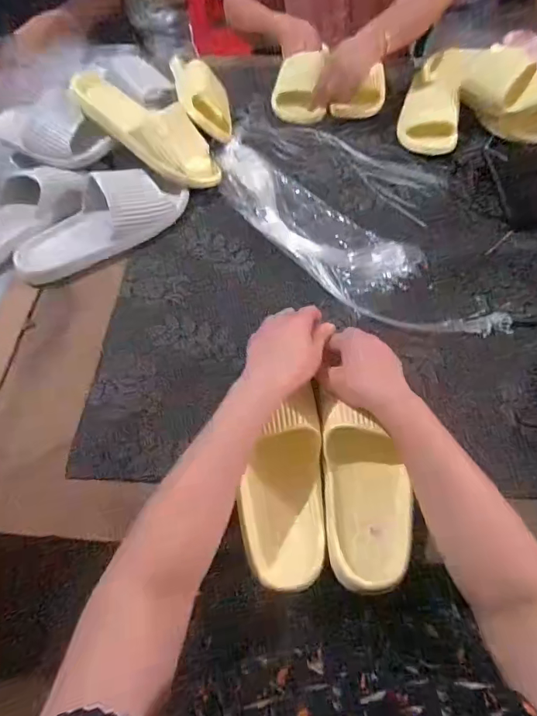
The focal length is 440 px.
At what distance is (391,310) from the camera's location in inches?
23.35

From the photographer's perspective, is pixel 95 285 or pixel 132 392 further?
pixel 95 285

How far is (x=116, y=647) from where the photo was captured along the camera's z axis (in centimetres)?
31.4

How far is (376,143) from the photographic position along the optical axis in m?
0.790

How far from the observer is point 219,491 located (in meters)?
0.410

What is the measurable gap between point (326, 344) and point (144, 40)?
246.7 centimetres

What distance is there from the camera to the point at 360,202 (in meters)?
0.716

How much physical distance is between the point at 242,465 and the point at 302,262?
12.99 inches

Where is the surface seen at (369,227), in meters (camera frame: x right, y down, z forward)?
(0.161, -0.208, 0.693)

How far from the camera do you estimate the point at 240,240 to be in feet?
2.195

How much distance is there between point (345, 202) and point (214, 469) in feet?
1.660

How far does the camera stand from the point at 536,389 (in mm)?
525

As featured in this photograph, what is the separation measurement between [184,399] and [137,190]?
0.335m

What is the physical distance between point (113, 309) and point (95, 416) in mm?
160

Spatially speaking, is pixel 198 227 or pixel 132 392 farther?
pixel 198 227

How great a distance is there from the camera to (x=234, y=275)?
2.108 ft

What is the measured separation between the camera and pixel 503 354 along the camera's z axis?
0.553 metres

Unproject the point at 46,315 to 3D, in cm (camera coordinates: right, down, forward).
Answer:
(-30.7, -5.9, 60.6)

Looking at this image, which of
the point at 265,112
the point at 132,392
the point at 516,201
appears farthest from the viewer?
the point at 265,112

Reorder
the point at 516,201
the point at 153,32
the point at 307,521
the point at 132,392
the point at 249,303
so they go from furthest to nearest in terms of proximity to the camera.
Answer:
the point at 153,32, the point at 516,201, the point at 249,303, the point at 132,392, the point at 307,521

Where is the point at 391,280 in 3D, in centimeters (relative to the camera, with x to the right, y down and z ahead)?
(17.5, -11.0, 61.6)

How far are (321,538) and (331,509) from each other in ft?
0.102
